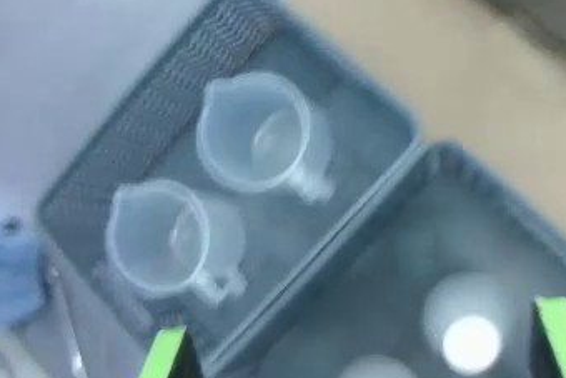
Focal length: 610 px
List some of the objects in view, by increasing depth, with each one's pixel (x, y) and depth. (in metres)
- clear plastic measuring cup: [257, 132], 0.603 m
- clear plastic measuring cup: [163, 237], 0.606 m

